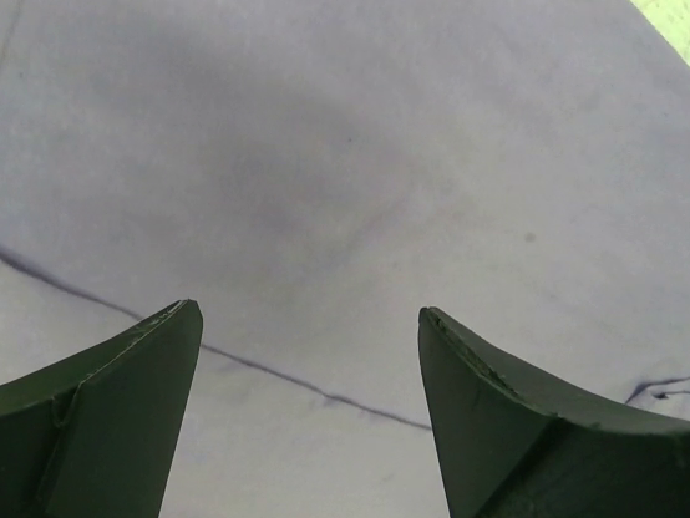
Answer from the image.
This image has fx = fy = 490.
camera to the point at x=437, y=97 distance pls
[centimetres] Answer in JSON. -> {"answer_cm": 21.6}
camera to the point at x=491, y=51 distance pls
[centimetres] Answer in JSON. -> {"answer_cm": 21.6}
camera to the point at x=141, y=147 distance pls
[centimetres] Answer in JSON. -> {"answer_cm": 18.7}
camera to the point at x=28, y=45 distance pls
[centimetres] Answer in JSON. -> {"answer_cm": 16.3}
camera to the point at x=475, y=278 distance pls
[centimetres] Answer in JSON. -> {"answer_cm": 26.1}
camera to the point at x=320, y=369 distance pls
[centimetres] Answer in JSON. -> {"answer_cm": 25.3}
Please tell me the depth of the point at x=40, y=262 as seen from the camera. [centimetres] Answer in JSON. -> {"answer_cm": 19.1}
distance from the point at x=28, y=45 to the point at x=40, y=262 in centimetres? Answer in JSON. -> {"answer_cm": 8.1}
